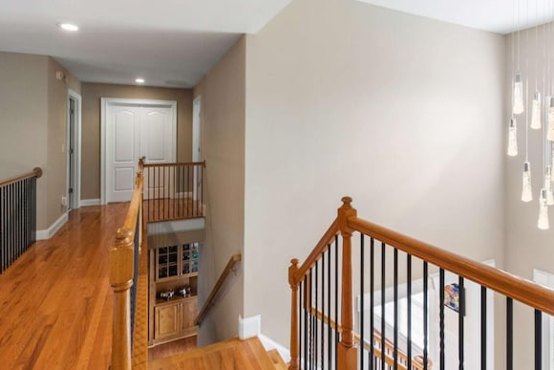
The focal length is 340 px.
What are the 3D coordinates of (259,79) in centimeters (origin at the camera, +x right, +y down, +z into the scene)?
(-18, -108, 350)

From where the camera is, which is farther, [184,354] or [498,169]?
[498,169]

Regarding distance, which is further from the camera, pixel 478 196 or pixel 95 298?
pixel 478 196

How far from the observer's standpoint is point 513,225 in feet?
16.5

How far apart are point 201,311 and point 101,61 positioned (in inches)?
158

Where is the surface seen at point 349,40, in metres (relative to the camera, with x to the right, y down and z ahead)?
(0.83, -1.66, 3.90)

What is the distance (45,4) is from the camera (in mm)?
2836

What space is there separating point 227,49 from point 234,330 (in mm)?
3275

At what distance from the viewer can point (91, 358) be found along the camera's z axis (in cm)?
216

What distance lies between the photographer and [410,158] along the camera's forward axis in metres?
4.36

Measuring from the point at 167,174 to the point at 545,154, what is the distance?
674cm

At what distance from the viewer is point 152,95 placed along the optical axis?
23.2ft

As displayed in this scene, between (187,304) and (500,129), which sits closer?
(500,129)

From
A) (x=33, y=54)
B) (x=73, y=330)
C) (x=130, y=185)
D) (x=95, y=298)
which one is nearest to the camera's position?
(x=73, y=330)

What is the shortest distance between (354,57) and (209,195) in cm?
280

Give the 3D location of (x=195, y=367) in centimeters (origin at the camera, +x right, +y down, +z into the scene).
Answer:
(-76, 170, 314)

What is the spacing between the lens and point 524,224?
4.86 m

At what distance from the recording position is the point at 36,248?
14.1 feet

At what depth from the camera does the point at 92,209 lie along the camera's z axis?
6.49m

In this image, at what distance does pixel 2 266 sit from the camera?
11.6 feet

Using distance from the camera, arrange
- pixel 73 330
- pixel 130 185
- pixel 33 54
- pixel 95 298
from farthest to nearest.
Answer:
pixel 130 185, pixel 33 54, pixel 95 298, pixel 73 330

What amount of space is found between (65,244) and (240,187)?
2.61 m

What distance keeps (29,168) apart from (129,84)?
2.94 meters
